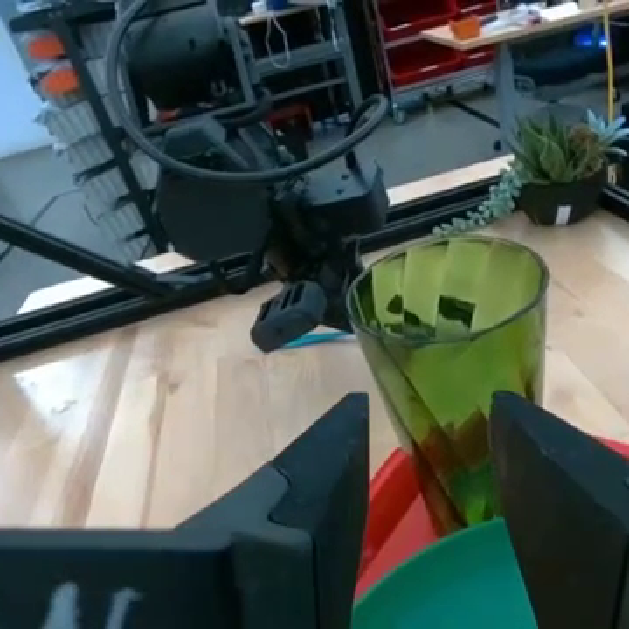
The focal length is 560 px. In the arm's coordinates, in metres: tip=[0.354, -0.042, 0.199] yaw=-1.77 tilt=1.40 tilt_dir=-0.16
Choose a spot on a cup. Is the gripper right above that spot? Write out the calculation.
Cup: at (446, 303)
Where the gripper would land: below the picture
Offset right in the picture ≈ 0.009 m
Offset up in the picture ≈ 0.170 m
Picture right, in the arm's axes = (cos(yaw), sin(yaw)) = (cos(-1.77), sin(-1.77)) = (-0.198, -0.980)
Picture up, in the arm's axes = (-sin(yaw), cos(yaw)) = (0.980, -0.198)
Move = offset right · picture right + offset up · picture up = 0.009 · (-0.198, -0.980) + 0.170 · (0.980, -0.198) = (0.165, -0.042) m
New position = tip + move = (0.354, -0.042) + (0.165, -0.042) = (0.519, -0.084) m
Distance to move = √(0.165² + (-0.042)²) = 0.170 m
Lined up (within 0.02 m)? 0.170 ≥ 0.02, so no
